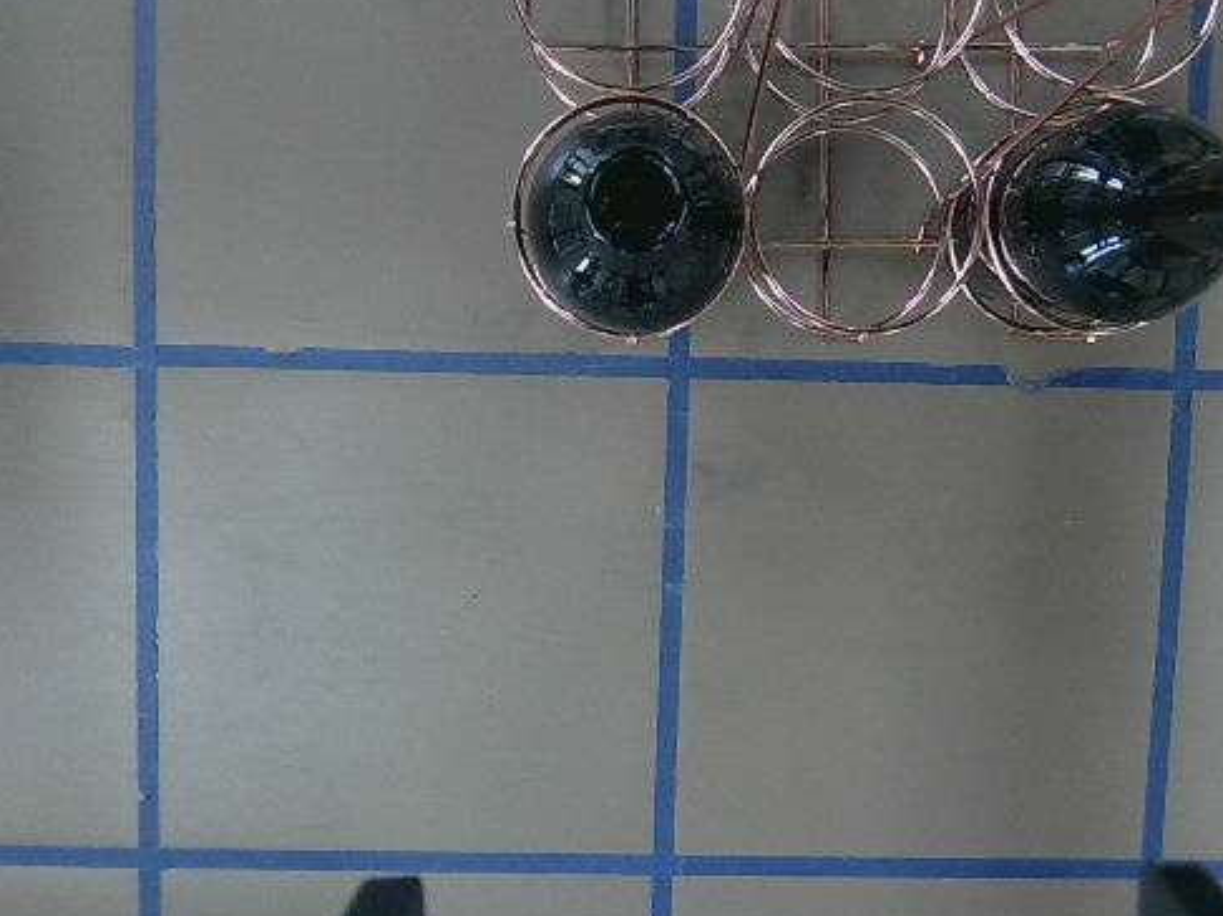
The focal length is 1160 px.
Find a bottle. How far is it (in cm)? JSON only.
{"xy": [1126, 207], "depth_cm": 35.5}
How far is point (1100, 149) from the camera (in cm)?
36.8
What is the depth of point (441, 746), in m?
0.551
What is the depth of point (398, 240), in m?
0.530
